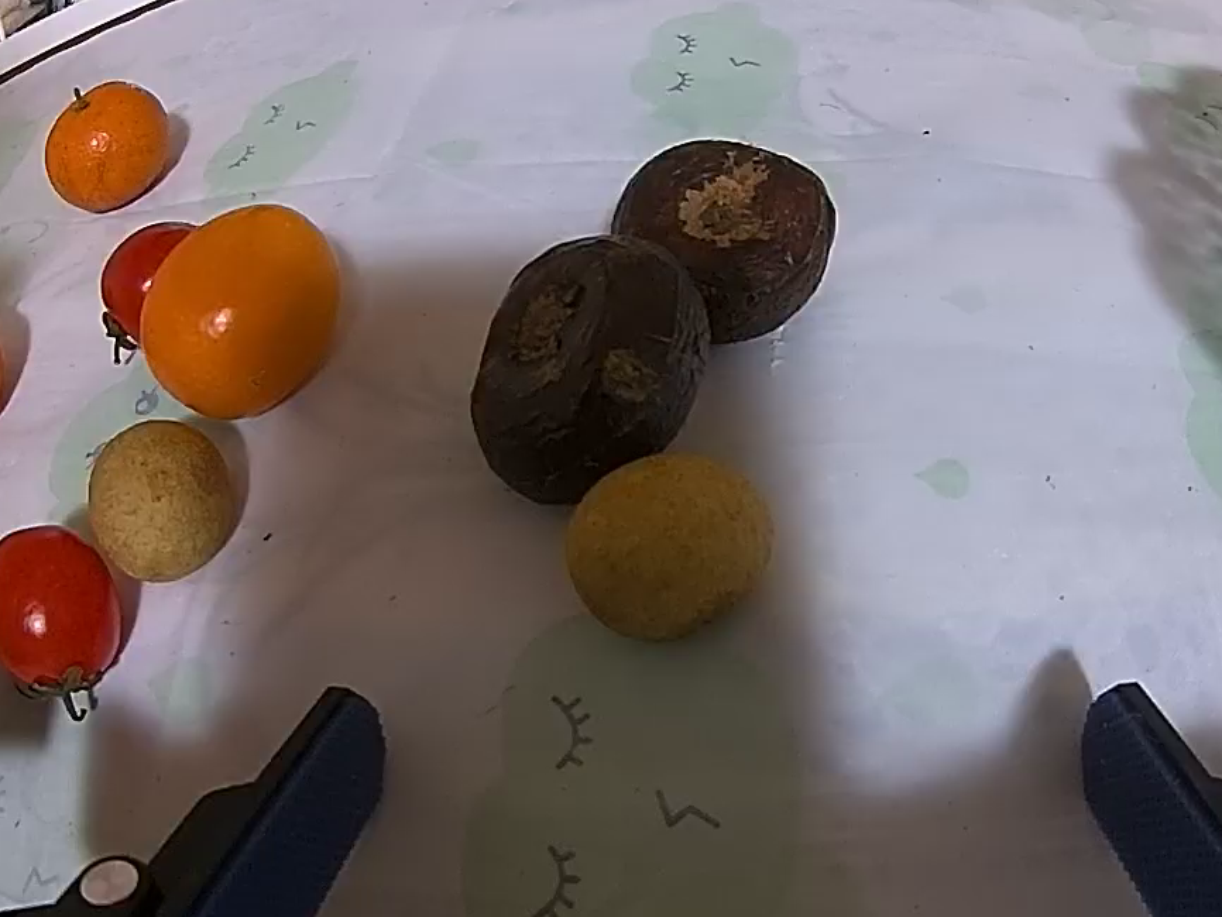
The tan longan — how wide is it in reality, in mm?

28

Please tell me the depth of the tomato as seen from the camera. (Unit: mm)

103

